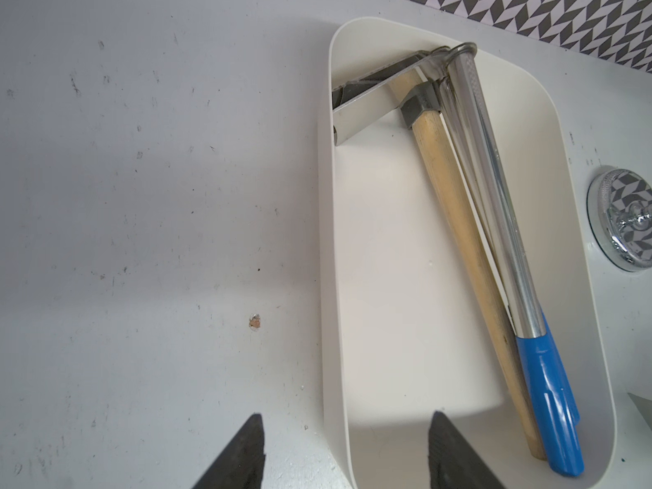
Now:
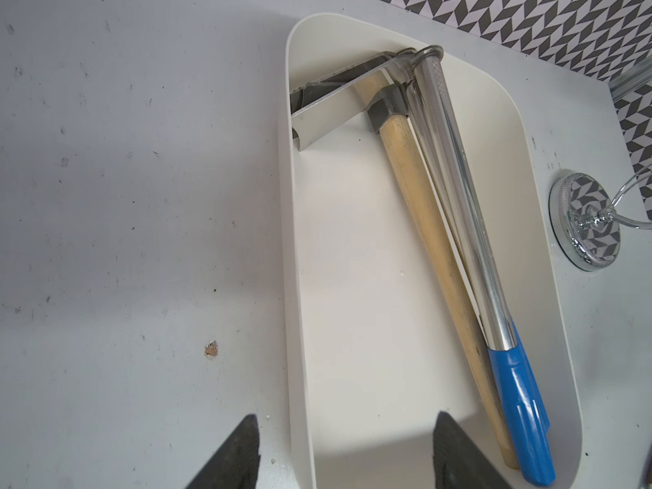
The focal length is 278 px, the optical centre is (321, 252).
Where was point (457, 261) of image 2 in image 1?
[487, 252]
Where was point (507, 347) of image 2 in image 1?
[535, 335]
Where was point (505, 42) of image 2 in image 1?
[543, 37]
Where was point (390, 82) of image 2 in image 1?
[424, 79]
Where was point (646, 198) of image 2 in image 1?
out of view
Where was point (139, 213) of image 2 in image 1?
[196, 200]
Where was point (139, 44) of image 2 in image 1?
[198, 52]
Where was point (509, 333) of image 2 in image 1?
[538, 322]
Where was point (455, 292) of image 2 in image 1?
[484, 281]
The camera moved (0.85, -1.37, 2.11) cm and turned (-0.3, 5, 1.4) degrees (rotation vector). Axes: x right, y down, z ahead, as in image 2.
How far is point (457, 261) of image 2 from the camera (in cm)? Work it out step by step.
Same point in image 1: (487, 252)
Lens distortion: small
Corrected for the turn = (487, 252) rotated by (0.3, -5, -1.4) degrees = (456, 247)
Shift in y = 247 - 261 = -14 px
Pixels from centre = 247 - 252 = -5 px
Depth = (focal length * move down - pixels from centre * move ahead) / shift = (278 * (-1.37) - (-5) * 2.11) / (-14) = (-380.86 - (-10.55)) / (-14) = -370.31 / (-14) = 26.5 cm
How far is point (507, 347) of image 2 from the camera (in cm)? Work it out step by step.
Same point in image 1: (535, 335)
Lens distortion: small
Corrected for the turn = (535, 335) rotated by (0.3, -5, -1.4) degrees = (500, 324)
Shift in y = 324 - 347 = -23 px
Pixels from centre = 324 - 252 = 72 px
Depth = (focal length * move down - pixels from centre * move ahead) / shift = (278 * (-1.37) - 72 * 2.11) / (-23) = (-380.86 - 151.92) / (-23) = -532.78 / (-23) = 23.2 cm
